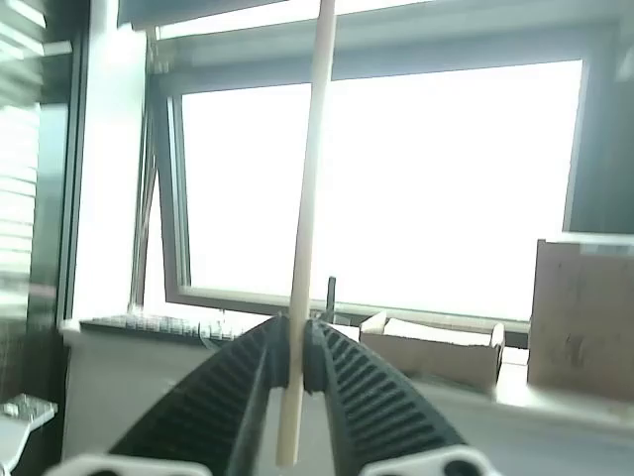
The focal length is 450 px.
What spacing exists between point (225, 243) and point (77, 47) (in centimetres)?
48.8

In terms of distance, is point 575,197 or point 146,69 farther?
point 146,69

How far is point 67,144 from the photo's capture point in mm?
853

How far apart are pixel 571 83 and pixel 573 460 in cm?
59.9

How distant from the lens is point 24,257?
2.589 feet

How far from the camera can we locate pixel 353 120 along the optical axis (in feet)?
3.04

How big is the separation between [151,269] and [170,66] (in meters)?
0.47

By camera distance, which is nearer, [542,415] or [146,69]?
[542,415]

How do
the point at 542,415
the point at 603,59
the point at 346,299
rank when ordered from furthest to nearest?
the point at 346,299
the point at 603,59
the point at 542,415

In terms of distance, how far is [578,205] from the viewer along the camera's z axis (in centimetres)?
77.2

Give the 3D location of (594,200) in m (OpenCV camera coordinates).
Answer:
(0.455, -0.064, 0.760)

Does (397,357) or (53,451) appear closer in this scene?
(397,357)

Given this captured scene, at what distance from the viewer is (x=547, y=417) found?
526 mm

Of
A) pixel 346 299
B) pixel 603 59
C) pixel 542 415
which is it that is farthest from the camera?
pixel 346 299

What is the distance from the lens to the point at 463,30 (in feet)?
2.69

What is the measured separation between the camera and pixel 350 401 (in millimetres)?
95

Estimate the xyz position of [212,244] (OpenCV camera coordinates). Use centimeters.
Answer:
(-27.0, 1.3, 105.9)

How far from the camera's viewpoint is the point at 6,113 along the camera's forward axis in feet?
2.47

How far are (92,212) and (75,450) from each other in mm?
458

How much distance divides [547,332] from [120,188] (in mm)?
849

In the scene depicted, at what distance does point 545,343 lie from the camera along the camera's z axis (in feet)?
1.88

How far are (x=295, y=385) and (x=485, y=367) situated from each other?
0.49 metres

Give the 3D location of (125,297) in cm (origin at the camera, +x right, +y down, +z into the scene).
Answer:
(-43.9, 12.9, 97.8)
